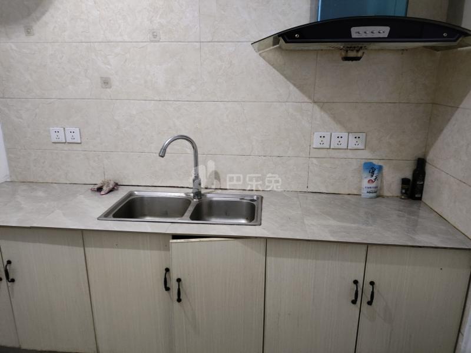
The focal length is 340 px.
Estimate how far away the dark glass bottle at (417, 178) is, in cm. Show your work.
Opposite edges: (421, 157), (415, 200)
Physical size ≈ 23.2 cm
Apparent size = √((421 − 415)² + (200 − 157)²) = 43 px
Depth = focal length × physical size / apparent size = 340 × 23.2 / 43 = 183.4 cm
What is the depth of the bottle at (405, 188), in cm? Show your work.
Opposite edges: (406, 177), (404, 199)
Physical size ≈ 11.7 cm
Apparent size = √((406 − 404)² + (199 − 177)²) = 22 px
Depth = focal length × physical size / apparent size = 340 × 11.7 / 22 = 180.8 cm
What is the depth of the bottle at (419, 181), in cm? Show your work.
Opposite edges: (420, 157), (415, 200)
Physical size ≈ 23.0 cm
Apparent size = √((420 − 415)² + (200 − 157)²) = 43 px
Depth = focal length × physical size / apparent size = 340 × 23.0 / 43 = 181.9 cm
